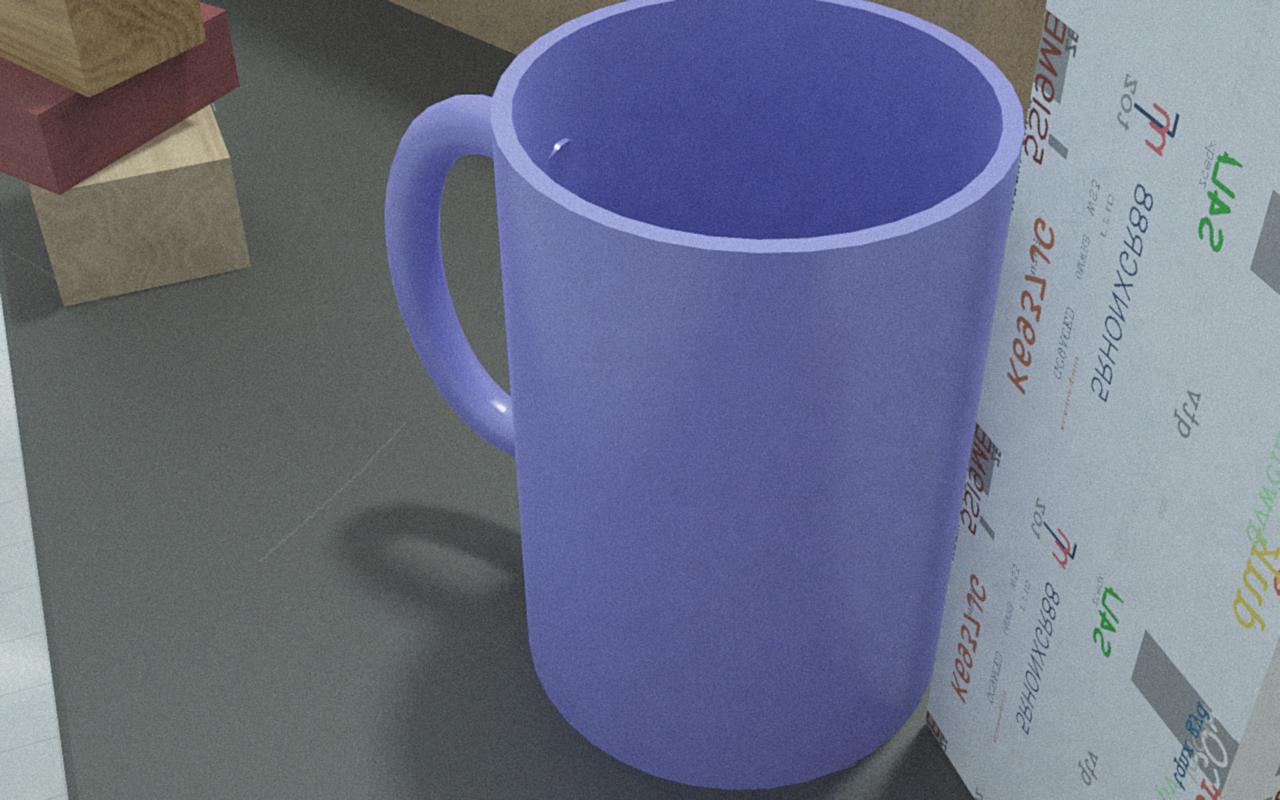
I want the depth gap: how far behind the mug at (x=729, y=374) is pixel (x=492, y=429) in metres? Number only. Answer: 0.089
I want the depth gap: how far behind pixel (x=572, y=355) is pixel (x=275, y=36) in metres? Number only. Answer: 0.268
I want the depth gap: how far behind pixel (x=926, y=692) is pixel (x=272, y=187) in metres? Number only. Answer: 0.136
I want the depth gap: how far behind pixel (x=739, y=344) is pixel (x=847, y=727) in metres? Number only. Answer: 0.058
